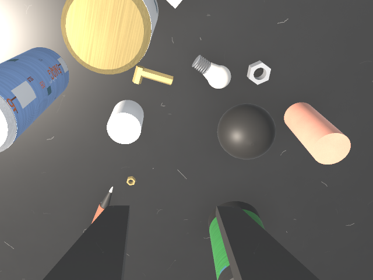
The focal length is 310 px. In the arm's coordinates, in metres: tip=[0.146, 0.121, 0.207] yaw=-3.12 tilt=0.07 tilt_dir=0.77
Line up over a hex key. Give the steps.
Hex key: pixel (150, 75)
Spot straight below the gripper: (170, 62)
Gap right in the image ~ -0.019 m
Gap up in the image ~ -0.011 m
Image right, in the arm's axes = (cos(yaw), sin(yaw)) = (cos(-3.12), sin(-3.12)) = (-1.000, -0.022)
Image up, in the arm's axes = (-sin(yaw), cos(yaw)) = (0.022, -1.000)
Move = gap right * image right + gap up * image up = -0.019 * (-1.000, -0.022) + (-0.011) * (0.022, -1.000) = (0.019, 0.011) m
New position = tip + move = (0.146, 0.121) + (0.019, 0.011) = (0.165, 0.132) m
Length of the move = sqrt(0.019**2 + 0.011**2) = 0.022 m
Lined up before moving (within 0.02 m)? 0.022 >= 0.02, so no
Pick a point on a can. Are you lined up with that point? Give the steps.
Can: pixel (108, 32)
Spot straight below the gripper: (170, 62)
Gap right in the image ~ -0.037 m
Gap up in the image ~ 0.048 m
Image right, in the arm's axes = (cos(yaw), sin(yaw)) = (cos(-3.12), sin(-3.12)) = (-1.000, -0.022)
Image up, in the arm's axes = (-sin(yaw), cos(yaw)) = (0.022, -1.000)
Move = gap right * image right + gap up * image up = -0.037 * (-1.000, -0.022) + 0.048 * (0.022, -1.000) = (0.038, -0.047) m
New position = tip + move = (0.146, 0.121) + (0.038, -0.047) = (0.184, 0.074) m
Length of the move = sqrt(0.038**2 + (-0.047)**2) = 0.060 m
Lined up (within 0.02 m)? 0.060 >= 0.02, so no
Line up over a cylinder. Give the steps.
Cylinder: pixel (125, 122)
Spot straight below the gripper: (170, 62)
Gap right in the image ~ -0.043 m
Gap up in the image ~ -0.050 m
Image right, in the arm's axes = (cos(yaw), sin(yaw)) = (cos(-3.12), sin(-3.12)) = (-1.000, -0.022)
Image up, in the arm's axes = (-sin(yaw), cos(yaw)) = (0.022, -1.000)
Move = gap right * image right + gap up * image up = -0.043 * (-1.000, -0.022) + (-0.050) * (0.022, -1.000) = (0.042, 0.051) m
New position = tip + move = (0.146, 0.121) + (0.042, 0.051) = (0.188, 0.172) m
Length of the move = sqrt(0.042**2 + 0.051**2) = 0.066 m
Lined up before moving (within 0.02 m)? 0.066 >= 0.02, so no
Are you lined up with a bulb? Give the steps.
Bulb: pixel (213, 72)
Spot straight below the gripper: (170, 62)
Gap right in the image ~ 0.041 m
Gap up in the image ~ -0.004 m
Image right, in the arm's axes = (cos(yaw), sin(yaw)) = (cos(-3.12), sin(-3.12)) = (-1.000, -0.022)
Image up, in the arm's axes = (-sin(yaw), cos(yaw)) = (0.022, -1.000)
Move = gap right * image right + gap up * image up = 0.041 * (-1.000, -0.022) + (-0.004) * (0.022, -1.000) = (-0.041, 0.003) m
New position = tip + move = (0.146, 0.121) + (-0.041, 0.003) = (0.105, 0.124) m
Length of the move = sqrt((-0.041)**2 + 0.003**2) = 0.041 m
Lined up (within 0.02 m)? 0.041 >= 0.02, so no
